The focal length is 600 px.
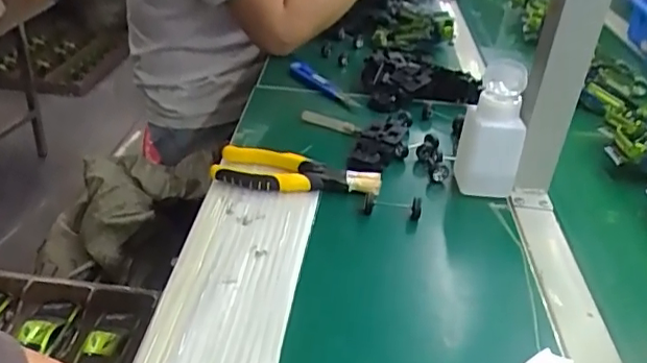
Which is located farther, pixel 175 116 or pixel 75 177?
pixel 75 177

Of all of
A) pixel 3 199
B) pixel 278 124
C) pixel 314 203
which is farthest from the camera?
pixel 3 199

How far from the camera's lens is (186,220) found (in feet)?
3.006

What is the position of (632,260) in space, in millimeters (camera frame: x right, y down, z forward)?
(342, 87, 660)

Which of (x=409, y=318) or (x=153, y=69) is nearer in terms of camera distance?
(x=409, y=318)

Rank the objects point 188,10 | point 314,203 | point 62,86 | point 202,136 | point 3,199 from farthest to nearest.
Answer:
point 62,86 → point 3,199 → point 202,136 → point 188,10 → point 314,203

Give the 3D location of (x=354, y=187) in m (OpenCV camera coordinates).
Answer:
(0.031, 0.006, 0.598)

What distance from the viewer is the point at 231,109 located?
1.149 metres

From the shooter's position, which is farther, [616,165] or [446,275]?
[616,165]

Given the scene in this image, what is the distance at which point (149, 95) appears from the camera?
1.097 m

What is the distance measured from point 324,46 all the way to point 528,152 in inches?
19.28

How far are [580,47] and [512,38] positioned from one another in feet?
2.366

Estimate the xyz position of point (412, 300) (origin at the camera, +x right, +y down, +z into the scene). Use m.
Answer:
(0.074, 0.099, 0.493)

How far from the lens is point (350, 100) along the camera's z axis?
0.791 m

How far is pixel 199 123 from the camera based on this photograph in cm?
106.4

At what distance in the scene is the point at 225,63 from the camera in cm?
103.0

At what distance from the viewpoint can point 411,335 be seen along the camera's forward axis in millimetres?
458

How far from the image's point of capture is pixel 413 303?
490mm

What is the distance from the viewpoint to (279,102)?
78.9 cm

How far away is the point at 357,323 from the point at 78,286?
1.355ft

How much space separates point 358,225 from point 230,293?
0.167m

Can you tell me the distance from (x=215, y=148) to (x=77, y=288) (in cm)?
35.6

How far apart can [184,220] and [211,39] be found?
0.315m
